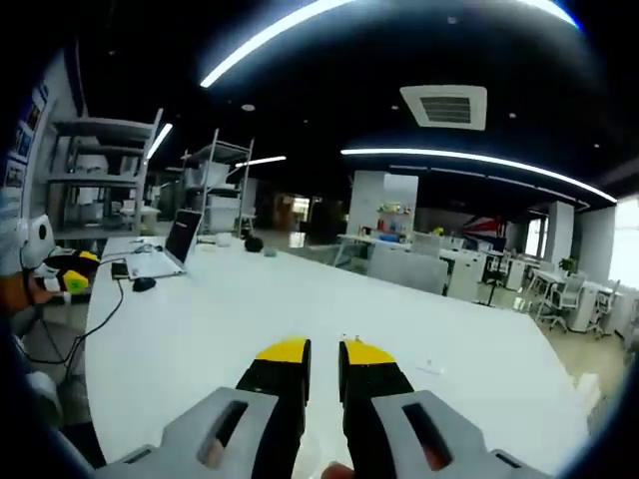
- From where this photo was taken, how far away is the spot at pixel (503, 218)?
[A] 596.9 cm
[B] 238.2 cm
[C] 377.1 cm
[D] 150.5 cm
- C
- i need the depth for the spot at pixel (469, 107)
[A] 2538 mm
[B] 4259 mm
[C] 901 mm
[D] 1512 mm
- D
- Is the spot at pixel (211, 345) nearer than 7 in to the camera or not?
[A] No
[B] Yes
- A
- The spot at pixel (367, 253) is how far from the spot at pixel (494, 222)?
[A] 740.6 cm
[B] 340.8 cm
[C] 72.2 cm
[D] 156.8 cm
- B
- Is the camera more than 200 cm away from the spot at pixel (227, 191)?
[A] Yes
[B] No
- A
